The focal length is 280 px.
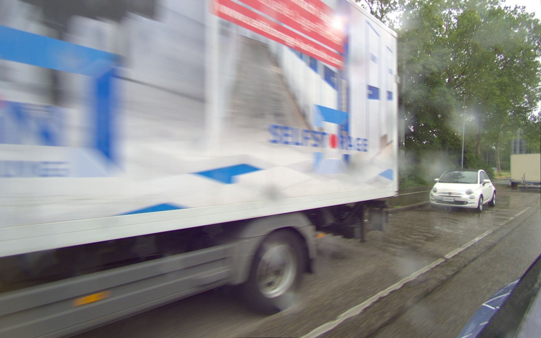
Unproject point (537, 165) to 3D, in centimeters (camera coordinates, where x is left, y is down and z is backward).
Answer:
(-2088, -5, -2158)

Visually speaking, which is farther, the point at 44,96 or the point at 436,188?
the point at 436,188

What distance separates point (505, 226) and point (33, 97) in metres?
9.56

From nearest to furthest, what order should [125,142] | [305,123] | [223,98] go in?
1. [125,142]
2. [223,98]
3. [305,123]

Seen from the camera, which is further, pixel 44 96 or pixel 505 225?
pixel 505 225

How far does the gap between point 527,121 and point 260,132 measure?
2079 inches

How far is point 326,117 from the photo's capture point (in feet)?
11.2

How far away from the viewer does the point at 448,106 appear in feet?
60.8

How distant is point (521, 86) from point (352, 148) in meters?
41.4

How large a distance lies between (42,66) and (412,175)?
22.1 meters

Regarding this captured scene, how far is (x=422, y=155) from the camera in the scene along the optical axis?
21.5 meters

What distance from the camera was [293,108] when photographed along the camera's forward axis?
3010 millimetres

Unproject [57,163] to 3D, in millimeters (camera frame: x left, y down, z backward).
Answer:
(1222, -14, -1630)

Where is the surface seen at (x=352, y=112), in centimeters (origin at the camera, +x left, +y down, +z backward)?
(-117, -70, -382)

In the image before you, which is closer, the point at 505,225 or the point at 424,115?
the point at 505,225

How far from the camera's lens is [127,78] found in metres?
1.89

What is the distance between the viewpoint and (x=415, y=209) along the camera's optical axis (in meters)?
10.5

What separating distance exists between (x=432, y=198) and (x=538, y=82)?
138 feet

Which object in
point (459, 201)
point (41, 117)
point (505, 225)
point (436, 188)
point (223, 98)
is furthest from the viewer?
point (436, 188)

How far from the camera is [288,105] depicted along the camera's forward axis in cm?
299

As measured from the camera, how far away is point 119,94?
187cm

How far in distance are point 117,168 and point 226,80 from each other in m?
1.11

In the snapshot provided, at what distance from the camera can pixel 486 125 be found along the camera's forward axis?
34240 mm
